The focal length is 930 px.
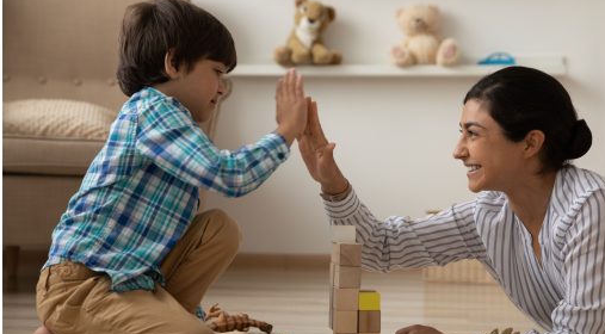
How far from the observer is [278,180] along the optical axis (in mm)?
3441

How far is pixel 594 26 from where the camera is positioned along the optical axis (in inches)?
129

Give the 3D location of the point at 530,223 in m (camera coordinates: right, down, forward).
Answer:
(0.40, 0.10, 1.63)

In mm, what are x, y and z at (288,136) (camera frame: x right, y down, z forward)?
(-23, -49, 1515)

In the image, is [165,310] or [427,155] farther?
[427,155]

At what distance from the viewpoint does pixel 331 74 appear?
11.1 ft

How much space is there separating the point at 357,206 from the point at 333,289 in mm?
208

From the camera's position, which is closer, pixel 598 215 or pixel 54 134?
pixel 598 215

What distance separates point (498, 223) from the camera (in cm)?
169

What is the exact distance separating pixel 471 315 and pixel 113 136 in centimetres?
112

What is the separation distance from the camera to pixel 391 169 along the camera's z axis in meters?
3.42

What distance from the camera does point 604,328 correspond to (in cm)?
148

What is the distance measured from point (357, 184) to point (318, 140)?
5.96ft

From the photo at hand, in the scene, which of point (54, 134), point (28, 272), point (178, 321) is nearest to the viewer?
point (178, 321)

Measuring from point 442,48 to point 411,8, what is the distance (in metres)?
0.18

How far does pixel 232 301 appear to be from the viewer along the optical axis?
8.01 ft

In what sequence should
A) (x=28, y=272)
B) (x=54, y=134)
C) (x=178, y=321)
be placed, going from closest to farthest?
(x=178, y=321)
(x=54, y=134)
(x=28, y=272)

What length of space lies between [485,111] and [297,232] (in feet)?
6.37

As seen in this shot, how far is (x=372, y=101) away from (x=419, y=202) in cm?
40

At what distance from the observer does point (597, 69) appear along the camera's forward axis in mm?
3282

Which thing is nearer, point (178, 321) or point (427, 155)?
point (178, 321)

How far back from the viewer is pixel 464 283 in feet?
9.96

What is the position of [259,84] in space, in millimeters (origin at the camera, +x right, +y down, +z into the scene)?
(-159, -307, 3478)
